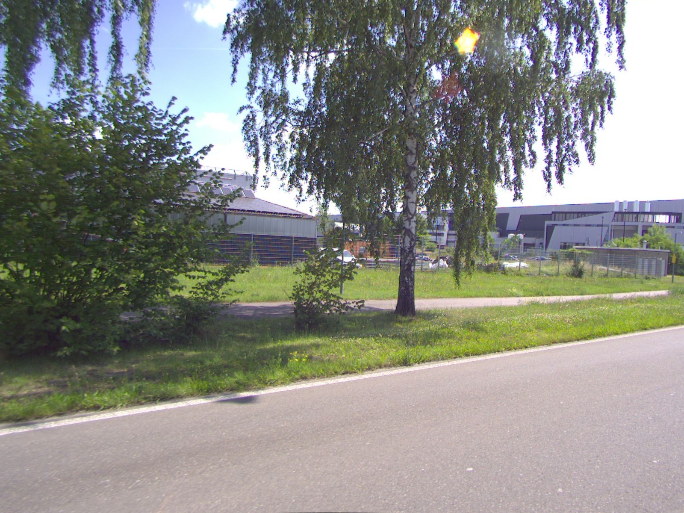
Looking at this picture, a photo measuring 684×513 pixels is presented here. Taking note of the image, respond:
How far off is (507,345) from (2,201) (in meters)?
7.70

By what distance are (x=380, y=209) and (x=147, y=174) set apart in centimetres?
552

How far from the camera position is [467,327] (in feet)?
26.7

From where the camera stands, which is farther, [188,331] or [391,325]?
[391,325]

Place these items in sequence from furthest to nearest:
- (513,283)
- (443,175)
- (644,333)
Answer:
(513,283) → (443,175) → (644,333)

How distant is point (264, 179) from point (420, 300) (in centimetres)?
729

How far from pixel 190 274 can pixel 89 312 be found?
1942mm

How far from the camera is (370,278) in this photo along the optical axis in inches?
792

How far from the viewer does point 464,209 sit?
1218 cm

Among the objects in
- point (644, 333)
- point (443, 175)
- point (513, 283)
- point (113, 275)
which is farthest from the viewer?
point (513, 283)

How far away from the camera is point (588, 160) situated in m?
10.8

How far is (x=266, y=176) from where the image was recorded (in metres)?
11.3

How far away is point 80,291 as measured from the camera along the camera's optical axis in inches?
233

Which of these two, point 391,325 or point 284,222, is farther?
point 284,222

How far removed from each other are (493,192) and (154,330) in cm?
1088

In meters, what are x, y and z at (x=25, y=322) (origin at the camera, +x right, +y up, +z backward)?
(-4.12, -0.83, -5.36)

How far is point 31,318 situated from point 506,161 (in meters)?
11.9

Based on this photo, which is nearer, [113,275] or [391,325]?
[113,275]

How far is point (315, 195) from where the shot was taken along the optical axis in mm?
11256

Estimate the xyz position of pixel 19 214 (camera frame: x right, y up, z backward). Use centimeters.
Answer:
(-409, 51, -524)

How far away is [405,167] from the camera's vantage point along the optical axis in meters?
11.0

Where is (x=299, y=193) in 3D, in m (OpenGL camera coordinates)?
(-1.17, 1.64, -11.46)

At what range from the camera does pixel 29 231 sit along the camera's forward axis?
5239 millimetres
